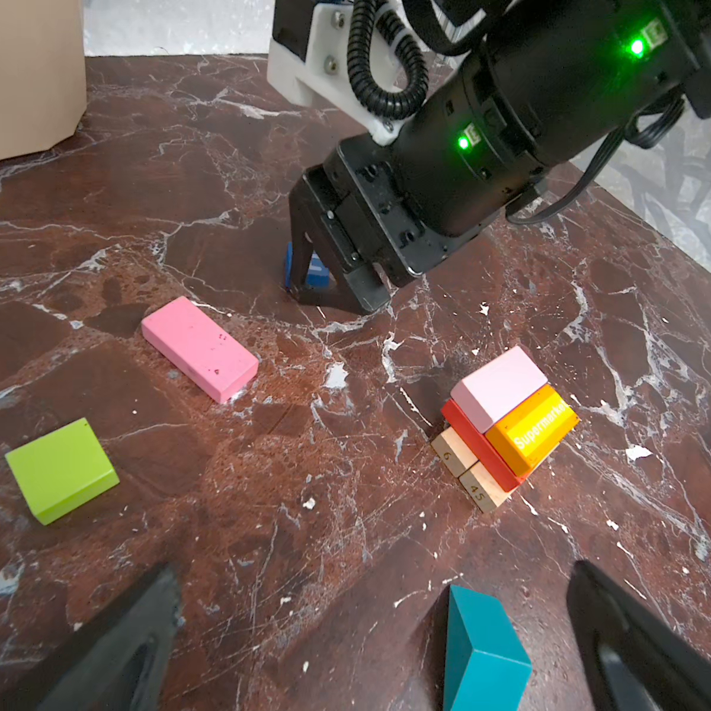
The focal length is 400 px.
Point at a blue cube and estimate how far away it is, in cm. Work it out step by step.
Position in the image: (485, 660)
Endpoints: (446, 648), (526, 653)
Apparent span = √((526 − 446)² + (653 − 648)²) = 80 px
Real span ≈ 3.5 cm
Depth = focal length × real span ÷ apparent span = 400 × 3.5 ÷ 80 = 17.5 cm
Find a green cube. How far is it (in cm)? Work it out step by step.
Position in the image: (63, 467)
Endpoints: (45, 435), (79, 505)
Apparent span = √((79 − 45)² + (505 − 435)²) = 78 px
Real span ≈ 3.3 cm
Depth = focal length × real span ÷ apparent span = 400 × 3.3 ÷ 78 = 16.9 cm
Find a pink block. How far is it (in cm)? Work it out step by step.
Position in the image: (181, 329)
Endpoints: (157, 310), (243, 386)
Apparent span = √((243 − 157)² + (386 − 310)²) = 115 px
Real span ≈ 6.4 cm
Depth = focal length × real span ÷ apparent span = 400 × 6.4 ÷ 115 = 22.3 cm
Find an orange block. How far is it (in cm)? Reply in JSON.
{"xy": [528, 433], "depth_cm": 22.7}
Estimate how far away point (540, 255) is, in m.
0.43
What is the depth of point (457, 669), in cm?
17.8
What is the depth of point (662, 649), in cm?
6.7
